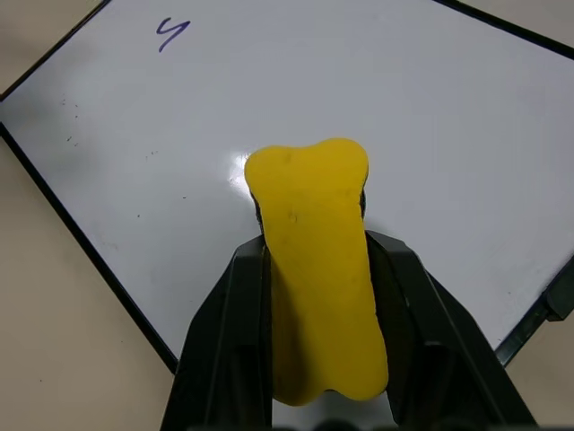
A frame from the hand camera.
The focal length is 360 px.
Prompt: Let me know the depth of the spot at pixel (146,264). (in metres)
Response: 0.152 m

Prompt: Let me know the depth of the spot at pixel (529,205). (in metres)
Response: 0.131 m

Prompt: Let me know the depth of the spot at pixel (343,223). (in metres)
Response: 0.088 m

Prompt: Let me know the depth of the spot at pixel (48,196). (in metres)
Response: 0.179 m

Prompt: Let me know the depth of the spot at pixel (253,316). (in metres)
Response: 0.066 m

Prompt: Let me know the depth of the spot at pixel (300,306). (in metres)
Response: 0.083 m

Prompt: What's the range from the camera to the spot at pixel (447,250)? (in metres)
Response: 0.131 m

